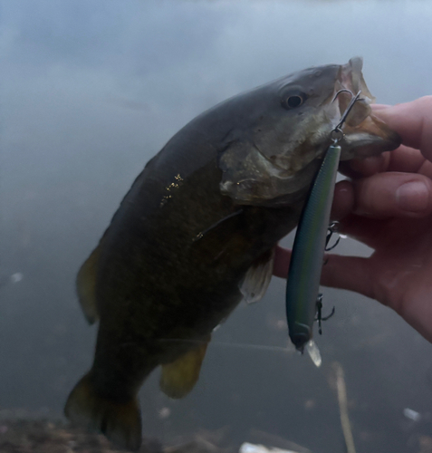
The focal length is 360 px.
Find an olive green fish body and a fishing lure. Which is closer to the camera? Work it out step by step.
Olive green fish body: pixel (206, 236), depth: about 19.3 cm
Fishing lure: pixel (313, 250), depth: about 14.9 cm
Depths: 14.9 < 19.3
Closer to the camera: fishing lure
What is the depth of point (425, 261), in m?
0.205
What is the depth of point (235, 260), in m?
0.202
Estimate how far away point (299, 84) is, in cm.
17.4
